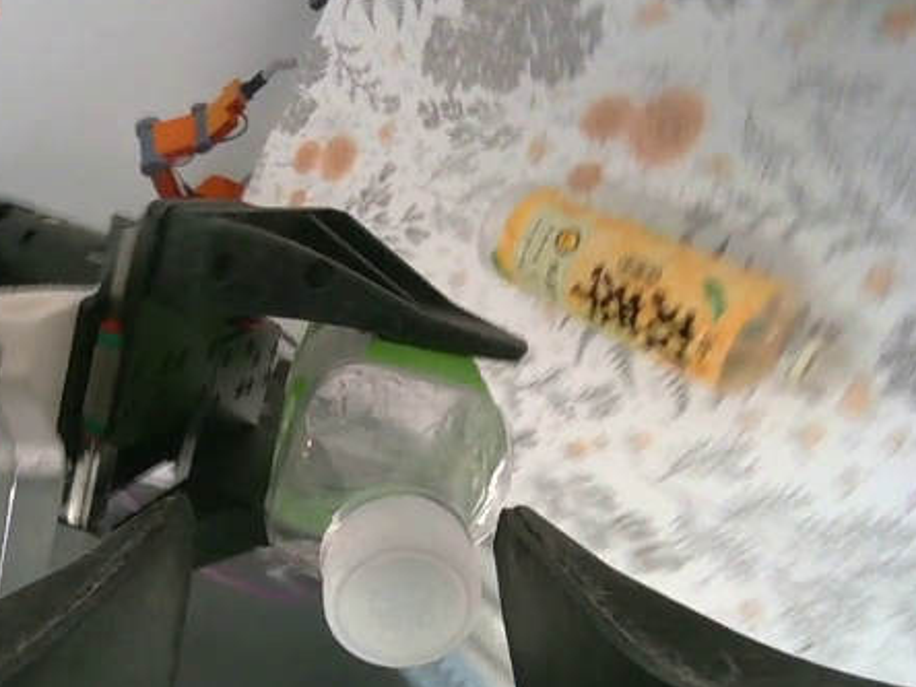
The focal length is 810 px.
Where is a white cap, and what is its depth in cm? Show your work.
Pixel: (401, 566)
Opposite edges: (395, 493), (409, 664)
Apparent size = sqrt((409 - 395)**2 + (664 - 493)**2) = 172 px
Physical size ~ 3.5 cm
Distance from the camera = focal length * physical size / apparent size = 810 * 3.5 / 172 = 16.5 cm
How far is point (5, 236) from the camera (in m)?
0.23
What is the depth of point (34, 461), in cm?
14.7
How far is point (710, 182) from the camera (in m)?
0.46
